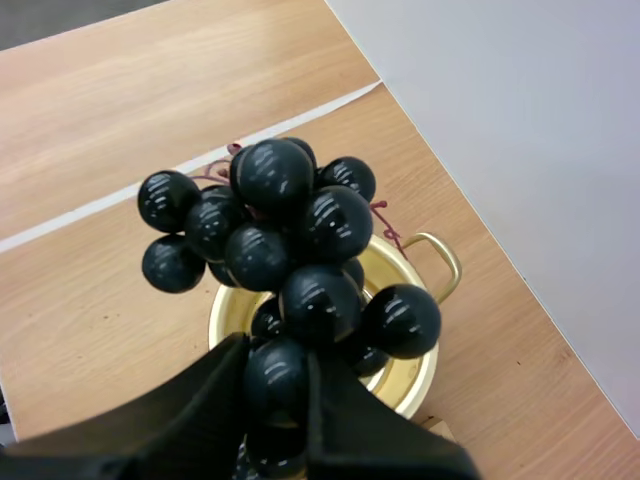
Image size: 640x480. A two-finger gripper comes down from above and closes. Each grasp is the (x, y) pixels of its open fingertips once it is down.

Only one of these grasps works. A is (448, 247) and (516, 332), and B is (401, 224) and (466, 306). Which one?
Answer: B

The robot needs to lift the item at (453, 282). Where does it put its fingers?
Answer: [[405, 225], [458, 311]]

